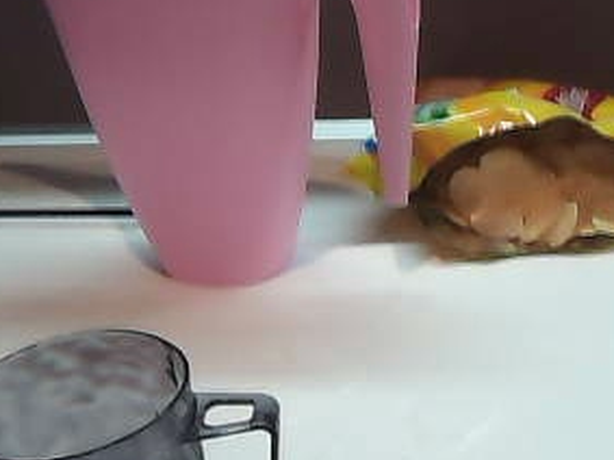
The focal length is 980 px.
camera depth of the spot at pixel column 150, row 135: 54cm
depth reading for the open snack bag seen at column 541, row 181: 61cm
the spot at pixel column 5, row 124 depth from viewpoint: 85cm
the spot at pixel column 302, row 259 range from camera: 62cm
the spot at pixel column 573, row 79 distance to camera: 72cm
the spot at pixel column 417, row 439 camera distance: 44cm
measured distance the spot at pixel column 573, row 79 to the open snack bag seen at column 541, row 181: 14cm
